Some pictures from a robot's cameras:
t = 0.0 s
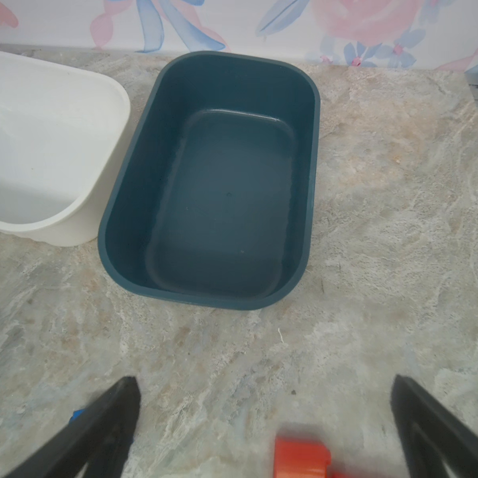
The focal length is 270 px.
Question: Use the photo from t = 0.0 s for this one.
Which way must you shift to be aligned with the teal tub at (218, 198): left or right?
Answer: left

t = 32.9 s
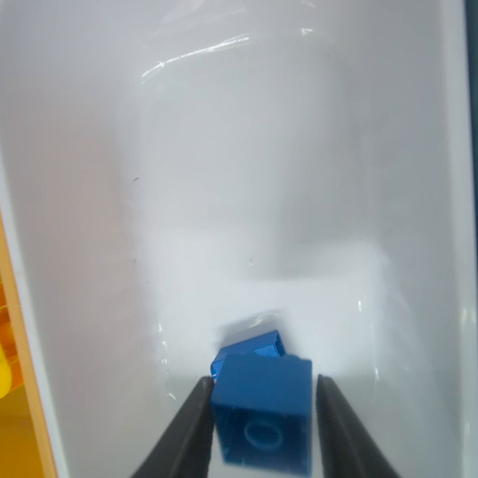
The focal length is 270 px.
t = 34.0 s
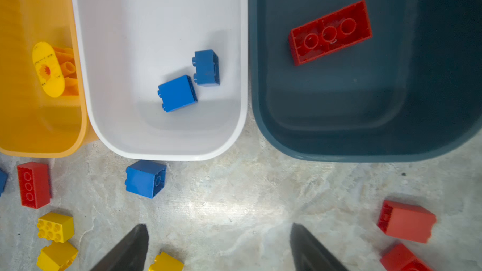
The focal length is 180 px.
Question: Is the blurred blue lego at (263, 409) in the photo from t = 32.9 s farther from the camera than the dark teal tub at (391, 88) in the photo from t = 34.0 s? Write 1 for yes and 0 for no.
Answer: 0

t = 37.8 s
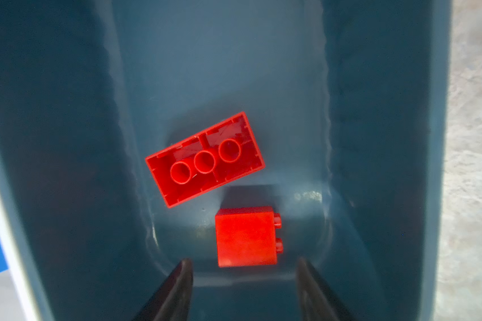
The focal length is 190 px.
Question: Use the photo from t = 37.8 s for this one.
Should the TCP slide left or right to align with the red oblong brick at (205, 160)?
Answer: left

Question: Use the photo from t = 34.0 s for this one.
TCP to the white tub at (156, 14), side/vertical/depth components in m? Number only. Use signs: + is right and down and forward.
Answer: -0.073, -0.109, 0.195

